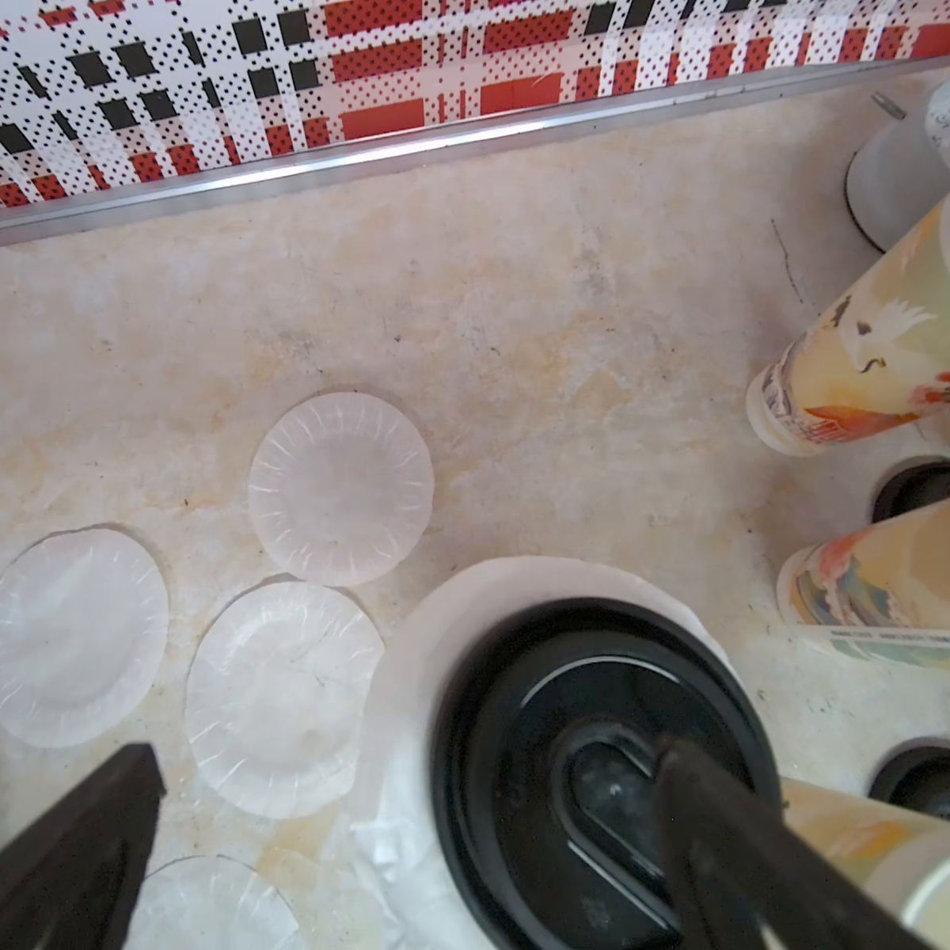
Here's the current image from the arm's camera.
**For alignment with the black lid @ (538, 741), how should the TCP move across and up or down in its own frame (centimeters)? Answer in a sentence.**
In the end effector's frame, pointing the fingers straight at the black lid @ (538, 741) calls for a shift of 3.4 centimeters to the right and 2.7 centimeters down.

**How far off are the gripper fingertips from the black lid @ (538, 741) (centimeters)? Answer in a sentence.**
Measured at the fingertips, my distance to the black lid @ (538, 741) is 5.1 centimeters.

